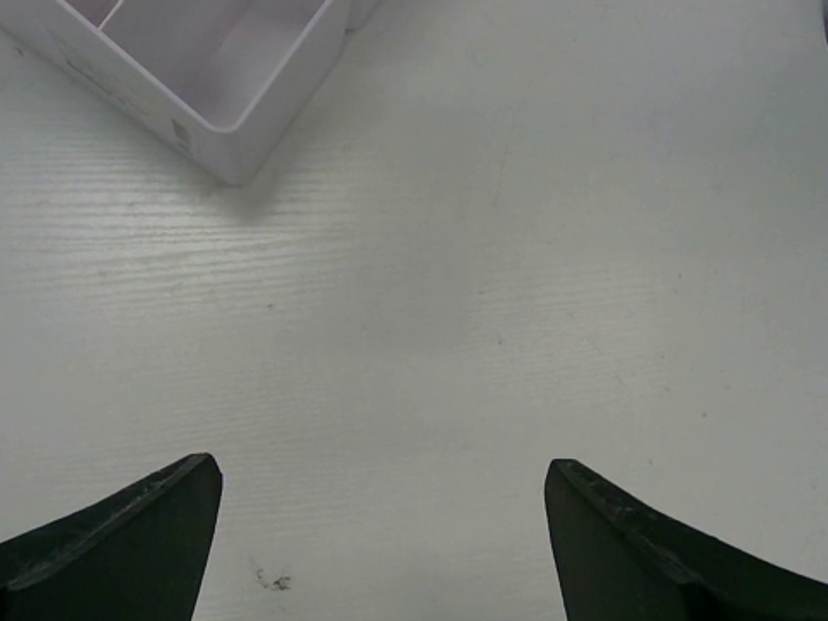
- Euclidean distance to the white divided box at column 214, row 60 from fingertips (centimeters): 24.4
